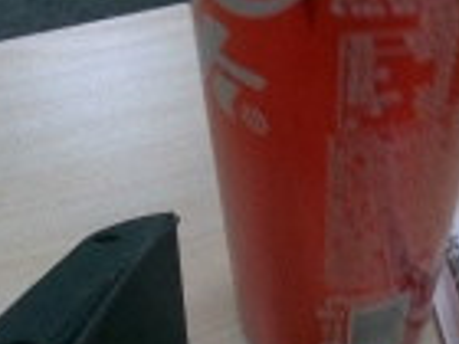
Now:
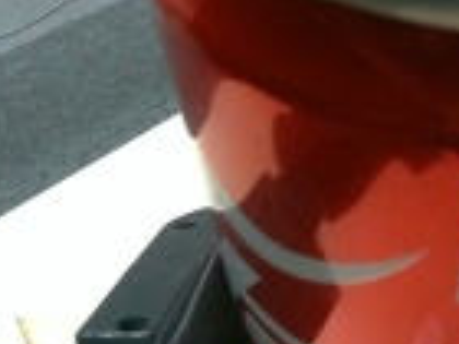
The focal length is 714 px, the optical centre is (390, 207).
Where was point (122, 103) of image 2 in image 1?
hidden
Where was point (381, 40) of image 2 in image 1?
moved
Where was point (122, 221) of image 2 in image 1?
out of view
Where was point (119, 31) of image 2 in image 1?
out of view
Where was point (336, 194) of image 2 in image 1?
on the gripper
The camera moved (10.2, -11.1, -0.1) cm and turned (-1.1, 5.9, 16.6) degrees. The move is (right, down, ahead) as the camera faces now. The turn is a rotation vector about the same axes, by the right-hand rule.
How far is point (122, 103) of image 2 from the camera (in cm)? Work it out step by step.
In image 1: hidden, so can't triangulate
Estimated depth ≈ 130.9 cm
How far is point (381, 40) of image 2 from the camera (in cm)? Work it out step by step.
In image 1: it moved, so can't triangulate
Estimated depth ≈ 4.2 cm
